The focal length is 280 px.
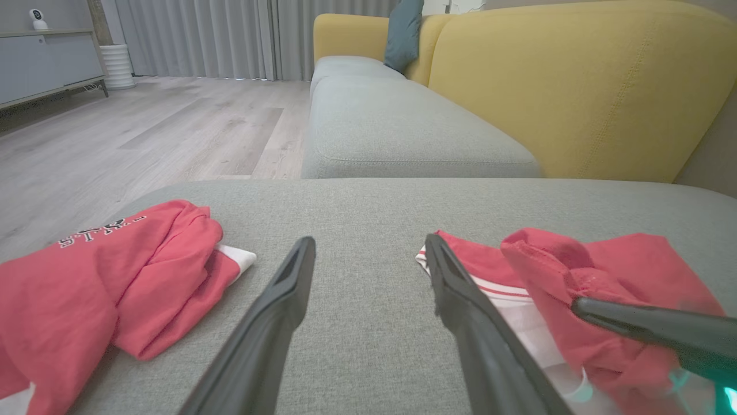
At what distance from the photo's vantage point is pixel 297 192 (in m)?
0.381

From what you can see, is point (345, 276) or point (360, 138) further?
point (360, 138)

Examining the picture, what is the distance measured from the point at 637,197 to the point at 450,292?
0.519 m

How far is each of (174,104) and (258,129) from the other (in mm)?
996

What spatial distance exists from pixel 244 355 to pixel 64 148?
2024mm

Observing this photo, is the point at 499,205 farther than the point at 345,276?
Yes

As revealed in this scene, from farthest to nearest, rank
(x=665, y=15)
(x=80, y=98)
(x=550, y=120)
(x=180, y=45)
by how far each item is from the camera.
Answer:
(x=180, y=45) > (x=80, y=98) > (x=550, y=120) > (x=665, y=15)

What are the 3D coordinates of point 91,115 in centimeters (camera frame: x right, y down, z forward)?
(-188.2, -71.3, 181.6)

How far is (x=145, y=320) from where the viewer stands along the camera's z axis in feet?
0.593

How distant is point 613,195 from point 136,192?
4.631 ft

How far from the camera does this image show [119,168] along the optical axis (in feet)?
3.941

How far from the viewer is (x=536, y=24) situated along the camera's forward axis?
2.457 ft

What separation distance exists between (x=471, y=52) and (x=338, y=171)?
0.865m

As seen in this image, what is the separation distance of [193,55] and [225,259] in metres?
3.944

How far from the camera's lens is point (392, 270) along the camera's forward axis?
0.828 ft

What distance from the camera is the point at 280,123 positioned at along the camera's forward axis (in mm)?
1894

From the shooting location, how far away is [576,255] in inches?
6.69

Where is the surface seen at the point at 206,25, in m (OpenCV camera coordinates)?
(-1.771, -2.133, 2.979)

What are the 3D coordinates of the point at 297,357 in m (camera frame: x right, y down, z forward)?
(-0.047, 0.091, 0.185)

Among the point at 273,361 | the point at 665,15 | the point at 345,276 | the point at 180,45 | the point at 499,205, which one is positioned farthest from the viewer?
the point at 180,45

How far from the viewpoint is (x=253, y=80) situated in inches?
127.41

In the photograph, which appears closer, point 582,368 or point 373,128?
point 582,368

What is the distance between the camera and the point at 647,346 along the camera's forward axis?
11.8cm
